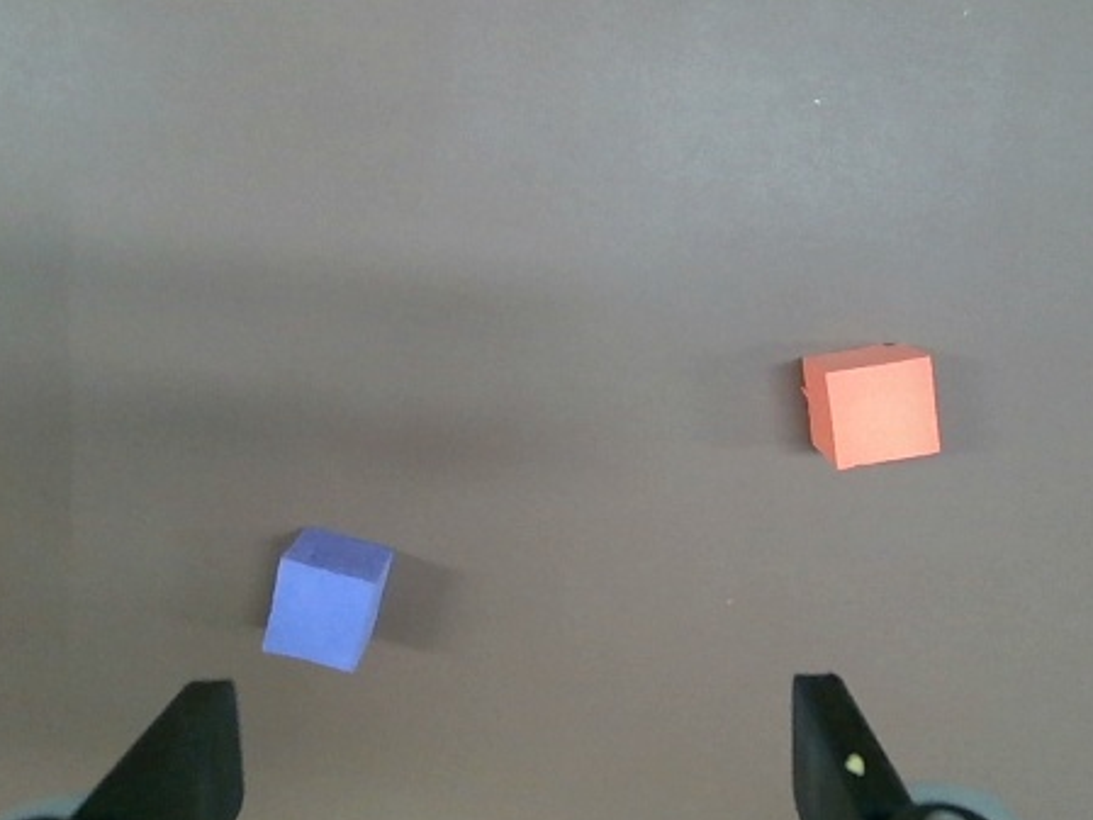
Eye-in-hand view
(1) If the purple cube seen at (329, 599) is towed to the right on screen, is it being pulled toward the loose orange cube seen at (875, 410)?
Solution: yes
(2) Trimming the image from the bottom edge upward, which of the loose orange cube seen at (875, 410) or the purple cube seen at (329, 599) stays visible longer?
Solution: the loose orange cube
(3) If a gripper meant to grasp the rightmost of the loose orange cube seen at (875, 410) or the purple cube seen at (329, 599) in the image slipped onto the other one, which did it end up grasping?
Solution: the purple cube
